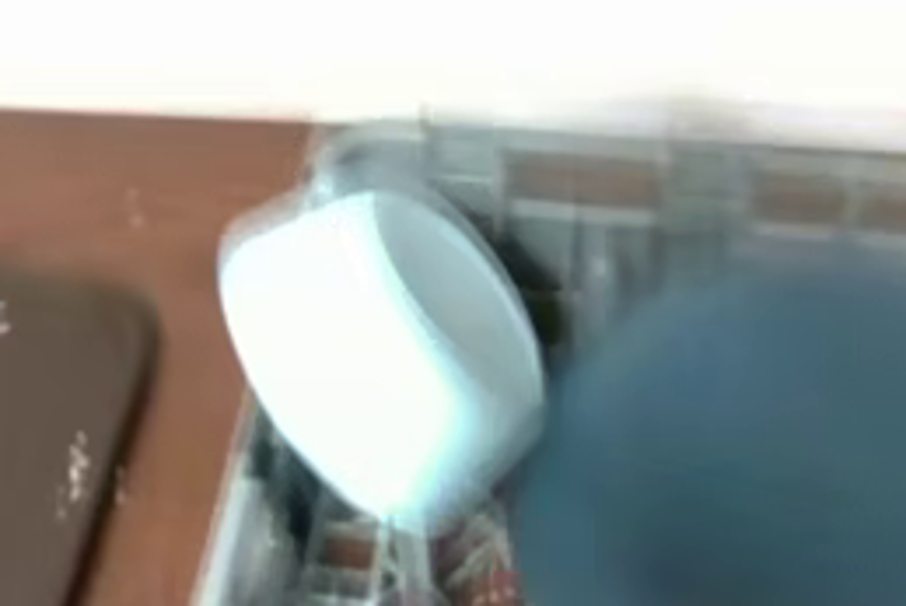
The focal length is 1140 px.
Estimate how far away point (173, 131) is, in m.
0.592
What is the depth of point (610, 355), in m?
0.382
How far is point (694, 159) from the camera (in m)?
0.431
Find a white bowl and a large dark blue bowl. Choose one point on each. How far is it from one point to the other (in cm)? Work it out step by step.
White bowl: at (376, 317), depth: about 33.4 cm
Large dark blue bowl: at (827, 509), depth: about 33.5 cm
Gap in the image plane: about 14.5 cm
Depth gap = 33.5 - 33.4 = 0.1 cm
Total distance = sqrt(gap in the image plane^2 + depth gap^2) = sqrt(14.5^2 + 0.1^2) = 14.5 cm
